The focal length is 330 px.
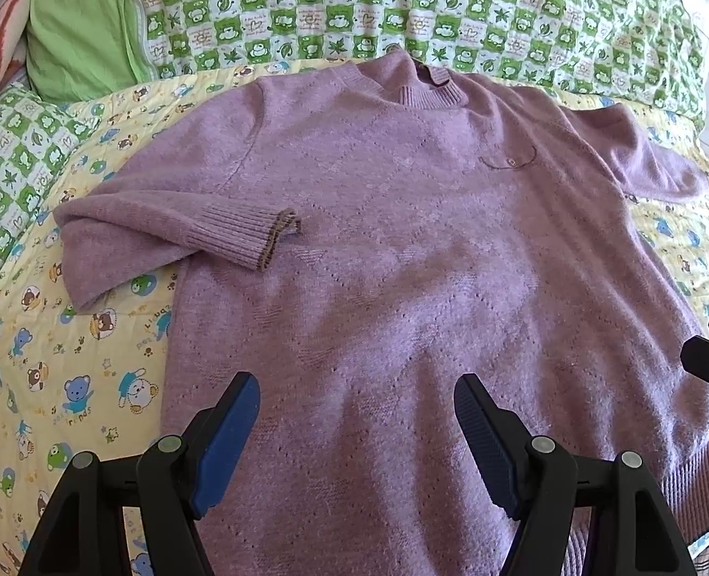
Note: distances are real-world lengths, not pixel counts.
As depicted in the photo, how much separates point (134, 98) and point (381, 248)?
0.503 meters

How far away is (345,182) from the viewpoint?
30.5 centimetres

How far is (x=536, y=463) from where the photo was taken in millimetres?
63

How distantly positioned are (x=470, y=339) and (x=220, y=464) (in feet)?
0.643

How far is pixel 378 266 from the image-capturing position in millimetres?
255

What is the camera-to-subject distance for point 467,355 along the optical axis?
8.75 inches

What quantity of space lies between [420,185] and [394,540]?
299mm

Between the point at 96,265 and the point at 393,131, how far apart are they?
341 millimetres

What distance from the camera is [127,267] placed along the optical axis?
23.9 centimetres

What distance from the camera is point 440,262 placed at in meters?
0.263

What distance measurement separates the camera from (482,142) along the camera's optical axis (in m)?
0.346

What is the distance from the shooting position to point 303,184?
11.93 inches

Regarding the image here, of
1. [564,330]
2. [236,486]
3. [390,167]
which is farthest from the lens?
[390,167]

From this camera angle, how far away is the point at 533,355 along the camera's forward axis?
0.710 feet

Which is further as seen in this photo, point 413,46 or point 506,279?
point 413,46

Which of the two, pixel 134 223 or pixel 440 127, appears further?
pixel 440 127

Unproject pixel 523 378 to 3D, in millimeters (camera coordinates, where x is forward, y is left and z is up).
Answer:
(208, -120, -64)

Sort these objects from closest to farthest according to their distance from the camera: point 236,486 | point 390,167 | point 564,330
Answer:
point 236,486 < point 564,330 < point 390,167

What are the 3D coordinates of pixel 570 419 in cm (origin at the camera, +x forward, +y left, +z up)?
(18.6, -15.4, -9.3)

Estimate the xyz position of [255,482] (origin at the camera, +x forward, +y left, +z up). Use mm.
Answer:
(168, 60, -116)

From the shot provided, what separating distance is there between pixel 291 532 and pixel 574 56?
0.732m

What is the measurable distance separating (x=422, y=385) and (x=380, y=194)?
178 millimetres

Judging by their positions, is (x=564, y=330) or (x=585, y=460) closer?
(x=585, y=460)
